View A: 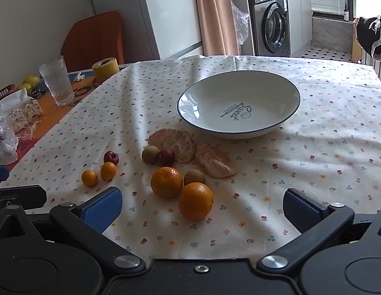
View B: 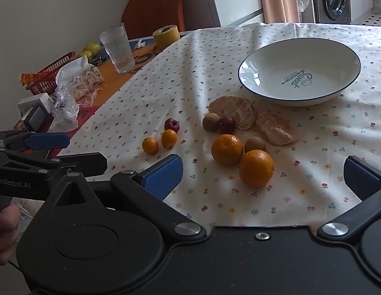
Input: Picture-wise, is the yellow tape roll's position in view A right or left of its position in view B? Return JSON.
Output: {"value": "left"}
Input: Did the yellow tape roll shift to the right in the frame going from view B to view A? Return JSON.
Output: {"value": "no"}
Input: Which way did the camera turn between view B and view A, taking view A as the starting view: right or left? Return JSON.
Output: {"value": "left"}
